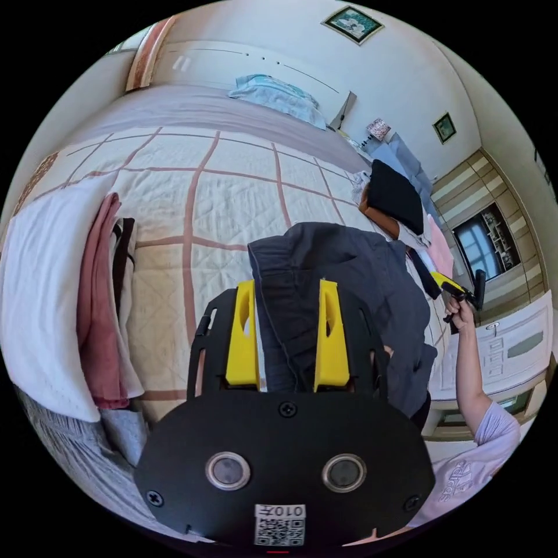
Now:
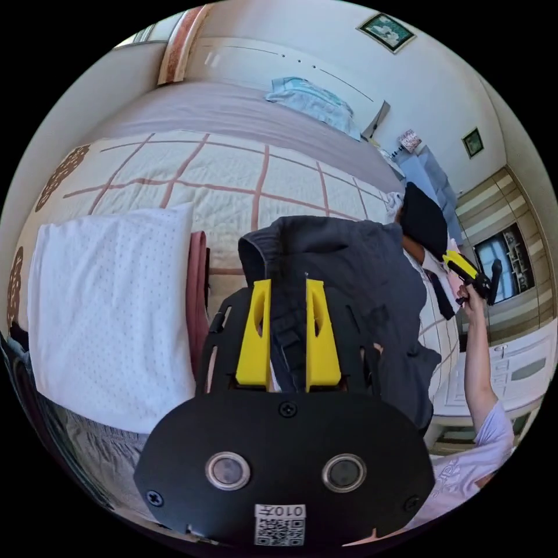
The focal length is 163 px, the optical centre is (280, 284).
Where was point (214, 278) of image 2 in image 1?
[141, 251]
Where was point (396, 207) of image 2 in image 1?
[363, 183]
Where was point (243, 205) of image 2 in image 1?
[182, 180]
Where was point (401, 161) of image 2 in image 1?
[371, 150]
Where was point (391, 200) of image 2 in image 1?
[358, 179]
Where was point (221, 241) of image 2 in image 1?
[151, 214]
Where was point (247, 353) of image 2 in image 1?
moved
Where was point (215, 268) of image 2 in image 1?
[143, 241]
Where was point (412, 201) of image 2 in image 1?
[379, 176]
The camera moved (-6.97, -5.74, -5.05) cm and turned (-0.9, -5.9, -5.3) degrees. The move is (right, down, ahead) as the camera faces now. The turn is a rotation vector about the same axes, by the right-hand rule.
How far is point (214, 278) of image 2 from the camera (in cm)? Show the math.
Match in image 1: (141, 251)
Lens distortion: too large to triangulate
Estimated depth ~ 24.8 cm
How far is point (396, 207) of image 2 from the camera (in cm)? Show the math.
Match in image 1: (363, 183)
Lens distortion: too large to triangulate
Estimated depth ~ 56.6 cm
